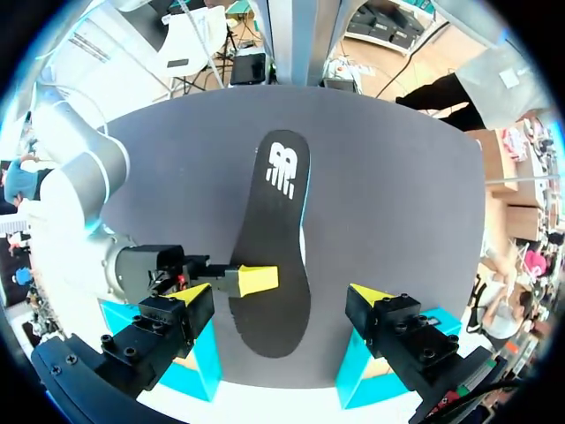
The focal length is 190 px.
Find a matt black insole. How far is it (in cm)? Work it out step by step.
Position in the image: (271, 318)
Opposite edges: (236, 244), (299, 244)
Size in pixels = 299 - 236 = 63 px
Physical size ≈ 6.3 cm
Distance from the camera = focal length * physical size / size in pixels = 190 * 6.3 / 63 = 19.0 cm
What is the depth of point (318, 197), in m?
0.43
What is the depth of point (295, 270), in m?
0.18
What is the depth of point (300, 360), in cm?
45.0
